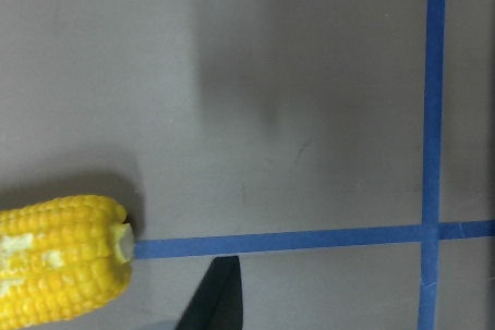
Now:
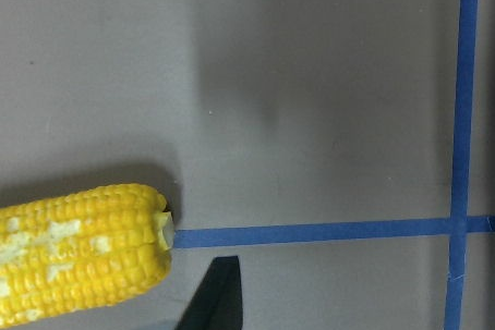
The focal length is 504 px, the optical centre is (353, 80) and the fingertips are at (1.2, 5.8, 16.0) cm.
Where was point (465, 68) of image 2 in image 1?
[433, 72]
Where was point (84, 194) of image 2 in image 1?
[39, 206]
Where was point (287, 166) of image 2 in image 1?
[252, 174]
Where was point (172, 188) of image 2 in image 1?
[134, 199]
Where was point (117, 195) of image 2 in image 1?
[71, 208]
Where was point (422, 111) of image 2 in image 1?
[391, 117]
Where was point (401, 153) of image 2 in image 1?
[370, 159]
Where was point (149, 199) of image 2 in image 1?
[106, 211]
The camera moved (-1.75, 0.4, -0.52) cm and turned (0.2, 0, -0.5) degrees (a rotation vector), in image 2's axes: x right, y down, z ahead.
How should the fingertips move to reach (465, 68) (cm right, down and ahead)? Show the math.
Same point in image 1: (433, 72)
Lens distortion: small
With the camera's turn undone = (433, 72) rotated by (-0.2, 0, 0.5) degrees = (433, 74)
Shift in x = 433 − 465 = -32 px
Pixels from centre = 433 − 353 = 80 px
Depth = (focal length × move right − pixels from centre × move ahead) ÷ shift = (504 × (-1.75) − 80 × (-0.52)) ÷ (-32) = (-882 − (-41.6)) ÷ (-32) = -840.4 ÷ (-32) = 26.3 cm
Right of the camera = (x − centre x) × depth ÷ focal length = (465 − 353) × 26.3 ÷ 504 = 5.8 cm
Down from the camera = (y − centre y) × depth ÷ focal length = (68 − 80) × 26.3 ÷ 504 = -0.6 cm
Offset = (right, down, depth) − fingertips = (5.8, -0.6, 26.3) − (1.2, 5.8, 16.0) = (4.6, -6.4, 10.3) cm
Would closing now pinch that exact spot? no
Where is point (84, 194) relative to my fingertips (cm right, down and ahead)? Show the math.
Same point in image 1: (39, 206)
Lens distortion: small
With the camera's turn undone = (39, 206) rotated by (-0.2, 0, 0.5) degrees = (38, 205)
Shift in x = 38 − 84 = -46 px
Pixels from centre = 38 − 353 = -315 px
Depth = (focal length × move right − pixels from centre × move ahead) ÷ shift = (504 × (-1.75) − (-315) × (-0.52)) ÷ (-46) = (-882 − 163.8) ÷ (-46) = -1045.8 ÷ (-46) = 22.7 cm
Right of the camera = (x − centre x) × depth ÷ focal length = (84 − 353) × 22.7 ÷ 504 = -12.1 cm
Down from the camera = (y − centre y) × depth ÷ focal length = (194 − 80) × 22.7 ÷ 504 = 5.1 cm
Offset = (right, down, depth) − fingertips = (-12.1, 5.1, 22.7) − (1.2, 5.8, 16.0) = (-13.3, -0.7, 6.7) cm
Would closing now pinch that exact spot? no
